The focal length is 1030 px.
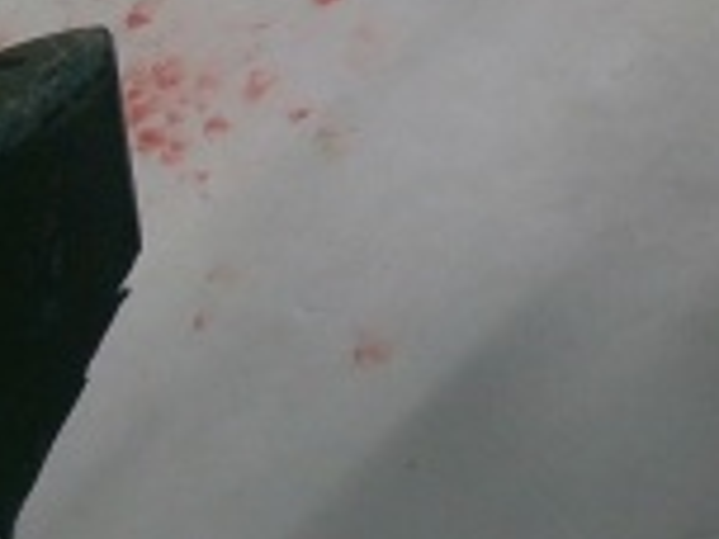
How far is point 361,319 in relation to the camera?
0.13 meters

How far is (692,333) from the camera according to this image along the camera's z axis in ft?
0.39

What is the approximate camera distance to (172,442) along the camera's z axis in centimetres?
13.5

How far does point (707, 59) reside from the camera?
0.13m

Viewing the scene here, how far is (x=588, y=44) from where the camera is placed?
137 millimetres

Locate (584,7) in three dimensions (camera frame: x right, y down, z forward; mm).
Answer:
(32, -37, 140)

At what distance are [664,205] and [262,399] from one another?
0.06 m

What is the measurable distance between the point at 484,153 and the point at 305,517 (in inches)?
2.01

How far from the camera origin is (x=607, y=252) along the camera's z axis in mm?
125

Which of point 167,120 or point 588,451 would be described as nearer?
point 588,451

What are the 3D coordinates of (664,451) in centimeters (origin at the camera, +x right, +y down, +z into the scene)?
(3.4, 2.0, 11.4)

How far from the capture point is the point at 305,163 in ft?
0.48

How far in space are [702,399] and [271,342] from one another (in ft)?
0.18

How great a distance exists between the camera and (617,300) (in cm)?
12.2

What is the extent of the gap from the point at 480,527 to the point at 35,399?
0.05m

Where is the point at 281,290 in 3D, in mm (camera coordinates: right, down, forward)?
(-10, 3, 138)

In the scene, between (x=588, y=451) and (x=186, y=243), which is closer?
(x=588, y=451)

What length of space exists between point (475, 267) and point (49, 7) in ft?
0.30

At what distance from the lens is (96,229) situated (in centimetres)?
9.9
